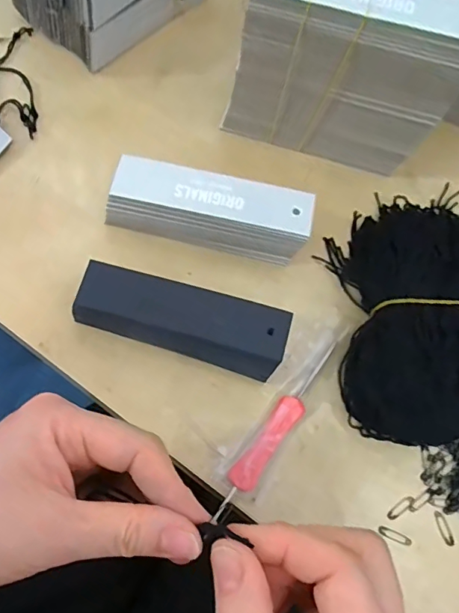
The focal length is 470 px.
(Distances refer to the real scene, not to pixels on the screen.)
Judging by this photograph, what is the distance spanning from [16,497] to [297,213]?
0.780 feet

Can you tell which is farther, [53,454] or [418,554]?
[418,554]

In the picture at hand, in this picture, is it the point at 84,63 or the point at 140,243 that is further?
the point at 84,63

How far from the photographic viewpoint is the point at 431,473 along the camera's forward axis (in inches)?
11.72

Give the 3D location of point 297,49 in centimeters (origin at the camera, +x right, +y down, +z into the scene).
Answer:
(3.4, -14.2, 30.6)

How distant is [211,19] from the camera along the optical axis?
420 mm

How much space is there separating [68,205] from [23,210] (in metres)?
0.032

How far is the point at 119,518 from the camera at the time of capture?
0.554 ft

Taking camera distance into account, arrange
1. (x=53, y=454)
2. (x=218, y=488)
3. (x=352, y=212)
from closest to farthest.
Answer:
(x=53, y=454) → (x=218, y=488) → (x=352, y=212)

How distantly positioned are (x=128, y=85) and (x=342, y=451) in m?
0.306

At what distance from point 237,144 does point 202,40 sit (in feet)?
0.324

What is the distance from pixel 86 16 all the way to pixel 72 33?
30mm

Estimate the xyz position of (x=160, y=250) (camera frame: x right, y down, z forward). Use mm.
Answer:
(-49, -36, 329)

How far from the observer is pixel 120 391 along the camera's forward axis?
286 mm

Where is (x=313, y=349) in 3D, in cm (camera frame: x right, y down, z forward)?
(5.1, 3.0, 31.7)

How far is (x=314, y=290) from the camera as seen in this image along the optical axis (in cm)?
33.8

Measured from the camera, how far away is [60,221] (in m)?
0.325

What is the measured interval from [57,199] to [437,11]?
23.9cm

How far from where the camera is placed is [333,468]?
0.289 metres

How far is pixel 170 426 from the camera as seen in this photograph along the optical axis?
0.282m

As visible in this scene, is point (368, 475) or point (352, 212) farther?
point (352, 212)

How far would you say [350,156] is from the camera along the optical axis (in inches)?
15.02

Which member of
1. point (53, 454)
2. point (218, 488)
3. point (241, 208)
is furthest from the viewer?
point (241, 208)
